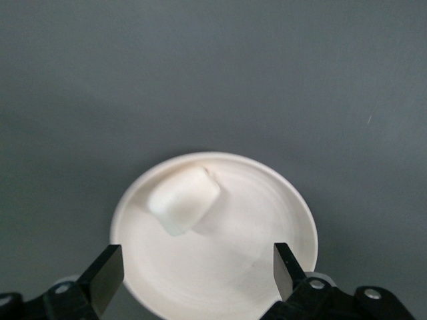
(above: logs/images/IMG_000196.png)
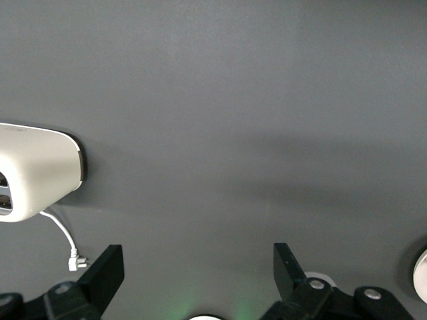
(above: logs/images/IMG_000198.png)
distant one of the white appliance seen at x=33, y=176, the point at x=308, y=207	The point at x=308, y=207.
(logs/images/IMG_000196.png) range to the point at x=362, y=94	23 cm.
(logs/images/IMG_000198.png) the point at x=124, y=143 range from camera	53 cm.
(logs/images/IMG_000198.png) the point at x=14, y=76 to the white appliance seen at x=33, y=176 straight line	24 cm.
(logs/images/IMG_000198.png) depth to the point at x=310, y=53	44 cm.
